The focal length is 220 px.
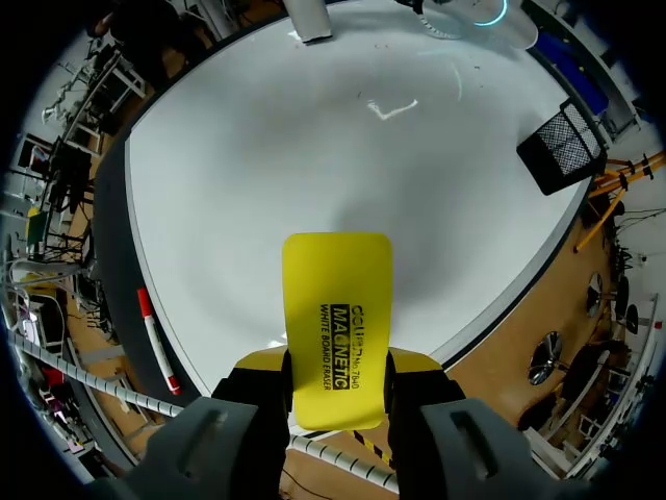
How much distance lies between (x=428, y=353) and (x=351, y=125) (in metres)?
0.232

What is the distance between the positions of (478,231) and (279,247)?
0.186m

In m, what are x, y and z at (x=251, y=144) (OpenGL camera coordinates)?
(-0.095, 0.119, -0.202)

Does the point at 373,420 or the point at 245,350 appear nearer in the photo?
the point at 373,420

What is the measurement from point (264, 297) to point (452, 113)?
28.1 centimetres

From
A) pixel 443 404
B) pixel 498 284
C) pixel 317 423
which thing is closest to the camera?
pixel 443 404

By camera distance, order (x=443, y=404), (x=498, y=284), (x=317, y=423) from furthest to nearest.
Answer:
(x=498, y=284) > (x=317, y=423) > (x=443, y=404)

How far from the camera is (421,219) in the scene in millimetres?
182

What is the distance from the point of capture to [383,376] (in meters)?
0.101

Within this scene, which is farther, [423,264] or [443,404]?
[423,264]

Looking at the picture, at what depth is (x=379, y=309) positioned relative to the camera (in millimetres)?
102

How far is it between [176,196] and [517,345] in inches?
59.62

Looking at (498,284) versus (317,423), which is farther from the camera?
(498,284)

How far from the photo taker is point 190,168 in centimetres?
20.8

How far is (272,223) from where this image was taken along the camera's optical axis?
0.192m

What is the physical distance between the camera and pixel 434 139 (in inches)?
7.36

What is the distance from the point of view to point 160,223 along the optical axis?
0.206 meters

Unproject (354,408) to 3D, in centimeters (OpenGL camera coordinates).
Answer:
(0.9, -8.6, -10.1)

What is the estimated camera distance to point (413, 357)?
0.099 meters

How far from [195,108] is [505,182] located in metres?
0.421

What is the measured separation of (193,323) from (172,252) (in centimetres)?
8.5

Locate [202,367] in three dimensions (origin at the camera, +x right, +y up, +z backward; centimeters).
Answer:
(-15.2, -12.5, -18.6)

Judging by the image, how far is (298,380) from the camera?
0.101 metres
